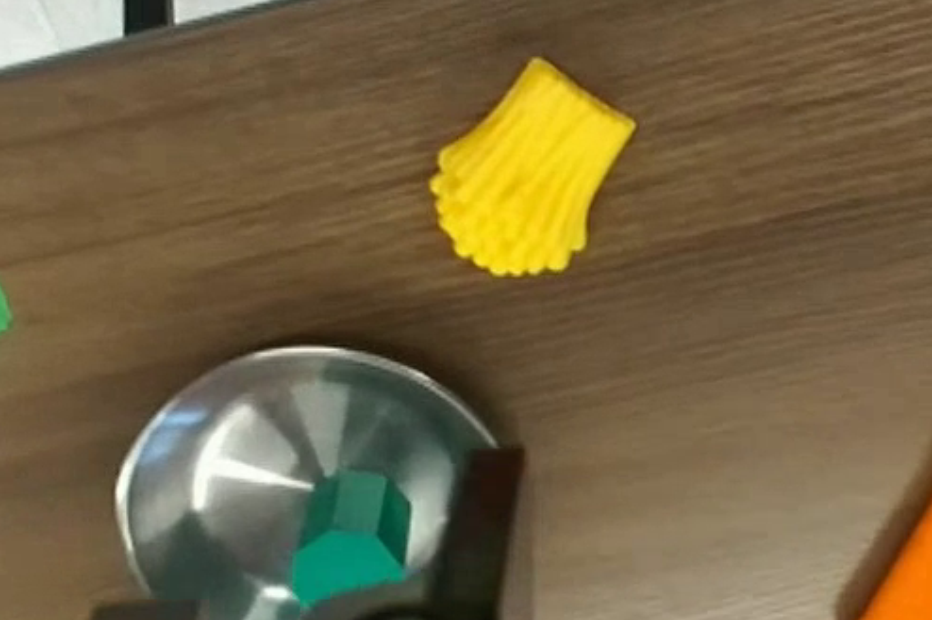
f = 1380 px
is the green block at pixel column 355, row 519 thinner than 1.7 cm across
no
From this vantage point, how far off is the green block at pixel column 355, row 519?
That's 0.473 m.
